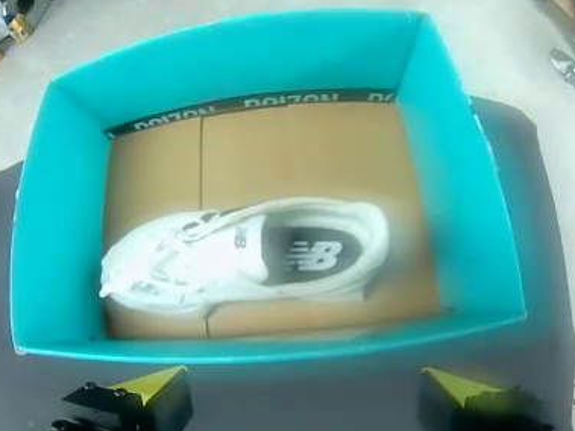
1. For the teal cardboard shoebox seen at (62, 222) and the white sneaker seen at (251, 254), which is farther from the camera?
The teal cardboard shoebox
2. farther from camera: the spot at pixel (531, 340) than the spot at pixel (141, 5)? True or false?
False
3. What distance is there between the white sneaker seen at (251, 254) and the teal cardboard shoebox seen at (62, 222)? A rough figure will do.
224 mm
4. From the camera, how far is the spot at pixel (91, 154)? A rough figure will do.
350 mm
